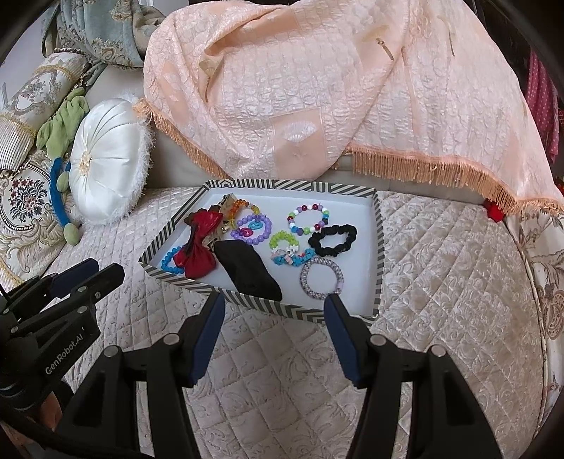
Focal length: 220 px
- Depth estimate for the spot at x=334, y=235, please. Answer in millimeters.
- ~307 mm.
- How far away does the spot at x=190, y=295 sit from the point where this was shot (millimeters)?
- ~276 mm.
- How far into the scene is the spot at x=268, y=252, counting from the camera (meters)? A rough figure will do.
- ~0.31 m.
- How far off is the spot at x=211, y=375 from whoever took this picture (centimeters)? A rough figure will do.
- ~19 cm.
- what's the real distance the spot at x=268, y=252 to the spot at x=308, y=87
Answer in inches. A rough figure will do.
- ~12 in.
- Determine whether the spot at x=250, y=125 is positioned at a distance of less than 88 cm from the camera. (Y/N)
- Y.
